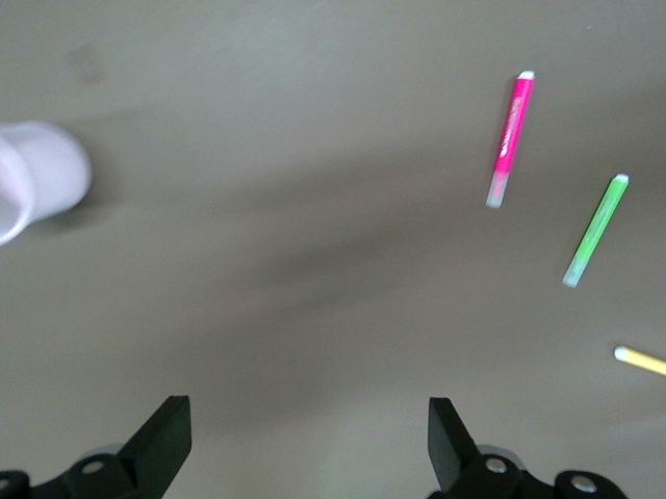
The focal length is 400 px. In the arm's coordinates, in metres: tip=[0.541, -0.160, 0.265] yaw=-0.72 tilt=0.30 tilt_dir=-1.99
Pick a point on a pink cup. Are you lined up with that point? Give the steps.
Pink cup: at (36, 176)
Spot straight below the gripper: (301, 219)
Error right in the image ≈ -0.201 m
Error up in the image ≈ 0.067 m
Image right, in the arm's axes = (cos(yaw), sin(yaw)) = (cos(-0.72), sin(-0.72)) = (0.752, -0.659)
Image up, in the arm's axes = (-sin(yaw), cos(yaw)) = (0.659, 0.752)
Move = error right × image right + error up × image up = -0.201 × (0.752, -0.659) + 0.067 × (0.659, 0.752) = (-0.107, 0.183) m
New position = tip + move = (0.541, -0.160) + (-0.107, 0.183) = (0.434, 0.023) m
Distance to move = √((-0.107)² + 0.183²) = 0.212 m
Lined up (within 0.02 m)? 0.212 ≥ 0.02, so no
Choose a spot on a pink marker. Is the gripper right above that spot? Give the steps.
Pink marker: at (510, 138)
Spot straight below the gripper: (301, 219)
Error right in the image ≈ 0.213 m
Error up in the image ≈ 0.075 m
Image right, in the arm's axes = (cos(yaw), sin(yaw)) = (cos(-0.72), sin(-0.72)) = (0.752, -0.659)
Image up, in the arm's axes = (-sin(yaw), cos(yaw)) = (0.659, 0.752)
Move = error right × image right + error up × image up = 0.213 × (0.752, -0.659) + 0.075 × (0.659, 0.752) = (0.210, -0.084) m
New position = tip + move = (0.541, -0.160) + (0.210, -0.084) = (0.751, -0.244) m
Distance to move = √(0.210² + (-0.084)²) = 0.226 m
Lined up (within 0.02 m)? 0.226 ≥ 0.02, so no
